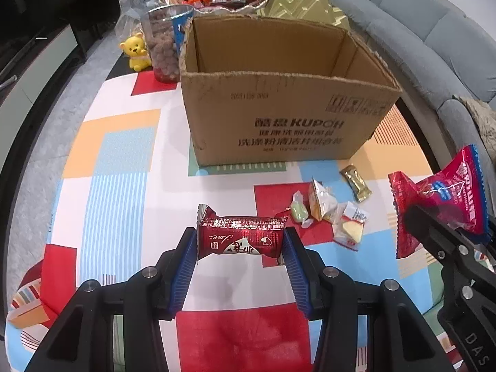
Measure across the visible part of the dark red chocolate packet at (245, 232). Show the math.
Actual span ≈ 4.6 cm
Edge pixels: (198, 233), (283, 232)
Apparent span = √((283 − 198)² + (233 − 232)²) = 85 px
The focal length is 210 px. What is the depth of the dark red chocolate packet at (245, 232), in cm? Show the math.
Distance from the camera = focal length × actual span ÷ apparent span = 210 × 4.6 ÷ 85 = 11.4 cm
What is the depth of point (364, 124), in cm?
21.7
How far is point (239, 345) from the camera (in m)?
0.182
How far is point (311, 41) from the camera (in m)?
0.254
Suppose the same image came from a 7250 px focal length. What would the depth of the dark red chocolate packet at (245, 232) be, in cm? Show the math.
Distance from the camera = focal length × actual span ÷ apparent span = 7250 × 4.6 ÷ 85 = 392.4 cm
